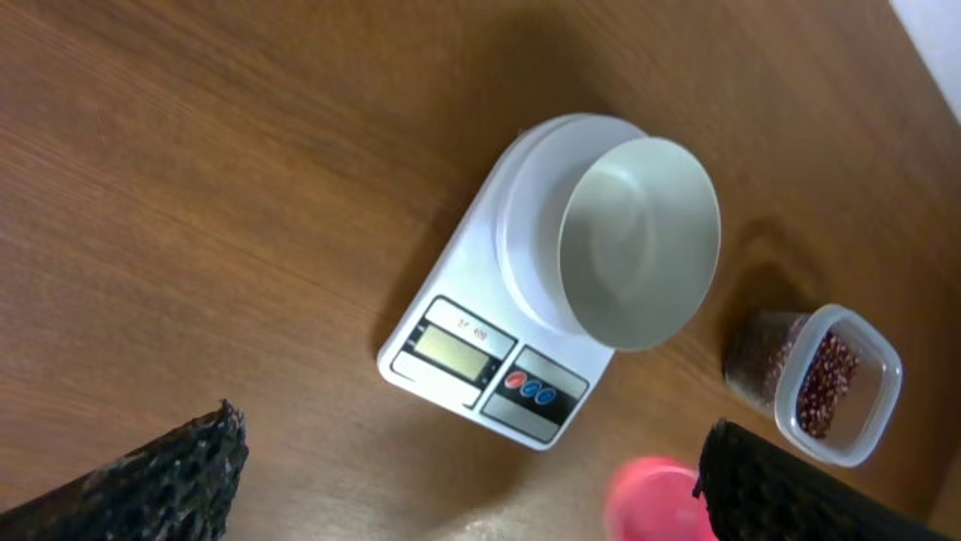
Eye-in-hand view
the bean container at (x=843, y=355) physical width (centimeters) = 16.2
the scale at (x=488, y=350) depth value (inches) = 12.4
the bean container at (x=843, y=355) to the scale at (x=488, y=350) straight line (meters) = 0.356
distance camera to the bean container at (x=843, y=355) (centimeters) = 44.7
